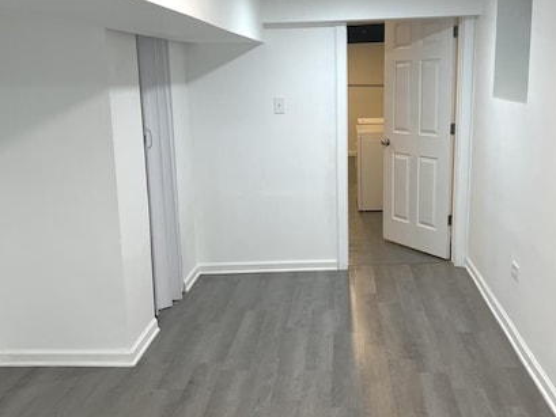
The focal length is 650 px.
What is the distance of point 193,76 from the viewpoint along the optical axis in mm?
4846

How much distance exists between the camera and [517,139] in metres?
3.62

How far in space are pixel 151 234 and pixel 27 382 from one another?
1.10 metres

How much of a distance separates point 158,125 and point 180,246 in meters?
0.91

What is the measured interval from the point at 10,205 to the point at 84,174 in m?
0.43

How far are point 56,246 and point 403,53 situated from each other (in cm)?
333

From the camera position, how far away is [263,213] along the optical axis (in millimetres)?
5059

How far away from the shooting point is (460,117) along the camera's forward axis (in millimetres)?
4840

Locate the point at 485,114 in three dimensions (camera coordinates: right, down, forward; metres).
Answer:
(1.44, -0.65, 4.41)

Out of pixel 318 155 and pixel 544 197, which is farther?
pixel 318 155

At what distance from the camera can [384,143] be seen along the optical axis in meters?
5.81

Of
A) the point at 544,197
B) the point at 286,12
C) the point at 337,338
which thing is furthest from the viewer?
the point at 286,12

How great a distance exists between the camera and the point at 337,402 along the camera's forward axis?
3072mm

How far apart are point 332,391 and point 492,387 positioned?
0.79 meters

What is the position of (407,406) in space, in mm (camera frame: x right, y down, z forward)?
(608, 934, 3011)

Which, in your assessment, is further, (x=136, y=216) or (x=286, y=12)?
(x=286, y=12)

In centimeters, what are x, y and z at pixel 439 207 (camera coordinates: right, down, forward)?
(131, -1, 516)

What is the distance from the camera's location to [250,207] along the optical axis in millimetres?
5051

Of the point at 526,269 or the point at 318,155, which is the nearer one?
the point at 526,269

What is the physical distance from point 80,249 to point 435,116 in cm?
296

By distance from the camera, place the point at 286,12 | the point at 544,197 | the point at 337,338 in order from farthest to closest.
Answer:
the point at 286,12 → the point at 337,338 → the point at 544,197

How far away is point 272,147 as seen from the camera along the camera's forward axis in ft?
16.2

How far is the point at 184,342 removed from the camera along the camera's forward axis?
383cm
